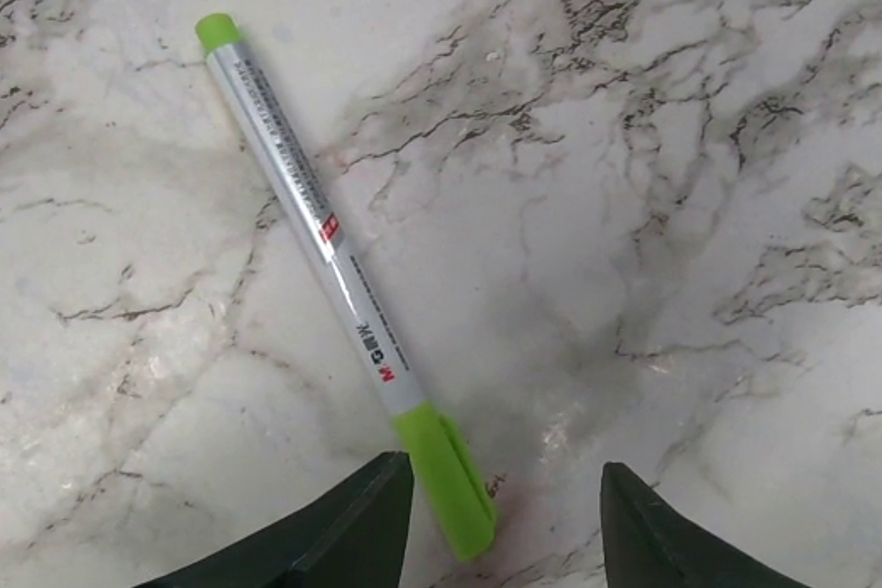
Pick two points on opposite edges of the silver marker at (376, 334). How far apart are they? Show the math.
Actual span ~ 14.3 cm
Opposite edges: (214, 14), (485, 549)
Apparent span = sqrt((485 - 214)**2 + (549 - 14)**2) = 600 px
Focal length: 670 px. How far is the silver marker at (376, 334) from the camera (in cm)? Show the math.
Distance from the camera = focal length * actual span / apparent span = 670 * 14.3 / 600 = 16.0 cm
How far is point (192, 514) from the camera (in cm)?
16.5
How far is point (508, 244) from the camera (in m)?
0.18
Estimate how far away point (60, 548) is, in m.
0.16
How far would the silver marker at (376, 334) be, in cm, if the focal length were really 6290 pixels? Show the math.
Distance from the camera = focal length * actual span / apparent span = 6290 * 14.3 / 600 = 149.9 cm
